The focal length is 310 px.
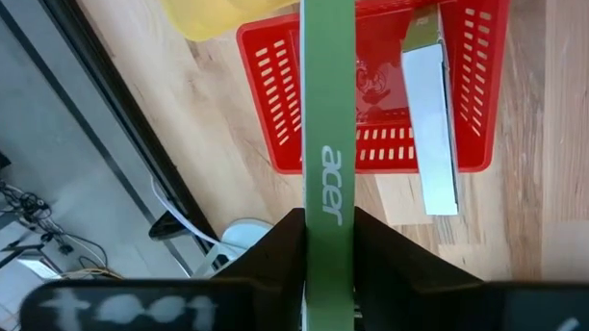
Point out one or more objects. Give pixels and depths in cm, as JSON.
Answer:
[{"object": "white labelled box", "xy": [433, 117], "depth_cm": 12.8}, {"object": "red basket", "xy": [375, 146], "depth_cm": 24.1}]

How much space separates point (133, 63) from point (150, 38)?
37 mm

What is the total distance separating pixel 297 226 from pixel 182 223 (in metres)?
0.335

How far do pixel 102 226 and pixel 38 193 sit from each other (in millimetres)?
506

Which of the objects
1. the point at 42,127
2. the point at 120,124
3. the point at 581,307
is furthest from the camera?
the point at 42,127

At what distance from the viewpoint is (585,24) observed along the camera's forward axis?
18.8 cm

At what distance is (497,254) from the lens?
0.298 meters

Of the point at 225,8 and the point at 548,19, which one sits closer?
the point at 548,19

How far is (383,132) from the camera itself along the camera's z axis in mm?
252

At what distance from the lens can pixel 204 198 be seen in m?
0.385

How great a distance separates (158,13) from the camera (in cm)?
27.4

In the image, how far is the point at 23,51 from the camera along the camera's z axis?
1.524 metres

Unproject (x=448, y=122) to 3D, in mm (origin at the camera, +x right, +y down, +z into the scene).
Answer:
(65, -18, 129)

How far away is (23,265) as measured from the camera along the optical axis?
2.623 meters

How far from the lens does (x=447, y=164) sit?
13.8 cm

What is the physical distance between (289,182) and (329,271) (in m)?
0.241

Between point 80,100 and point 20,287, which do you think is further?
point 20,287

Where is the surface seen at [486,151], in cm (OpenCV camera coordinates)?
(11.9, -0.9, 19.0)
